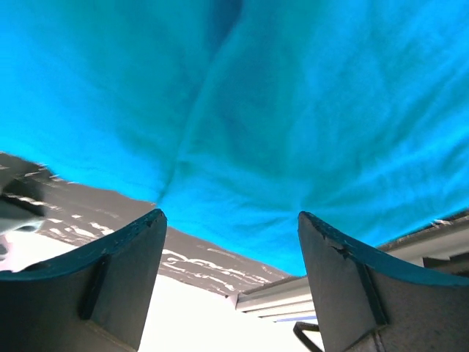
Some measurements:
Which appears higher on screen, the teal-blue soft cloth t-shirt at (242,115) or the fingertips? the teal-blue soft cloth t-shirt at (242,115)
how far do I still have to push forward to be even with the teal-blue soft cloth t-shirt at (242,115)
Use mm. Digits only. 13
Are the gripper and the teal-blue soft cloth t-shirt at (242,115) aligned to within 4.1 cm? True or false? false
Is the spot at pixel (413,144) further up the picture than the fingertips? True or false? true
